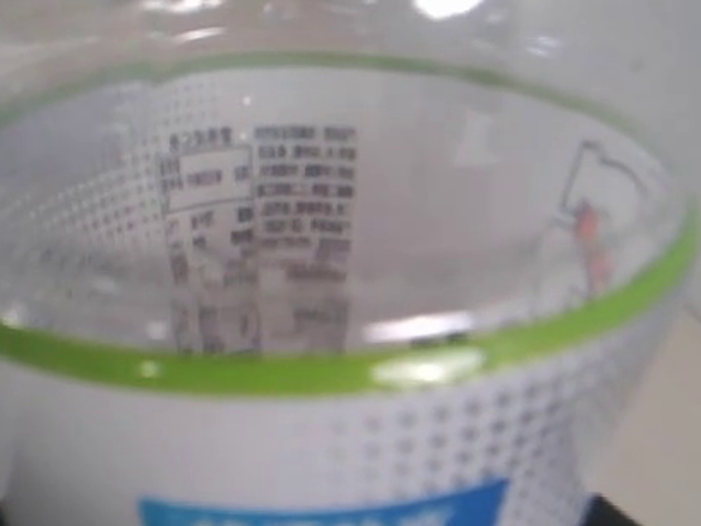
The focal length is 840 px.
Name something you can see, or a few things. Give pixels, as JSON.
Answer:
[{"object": "label", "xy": [295, 456]}]

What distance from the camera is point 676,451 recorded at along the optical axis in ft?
1.01

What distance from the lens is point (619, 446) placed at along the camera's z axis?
29.7 cm

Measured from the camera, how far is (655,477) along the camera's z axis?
0.962ft

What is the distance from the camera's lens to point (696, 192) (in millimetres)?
366
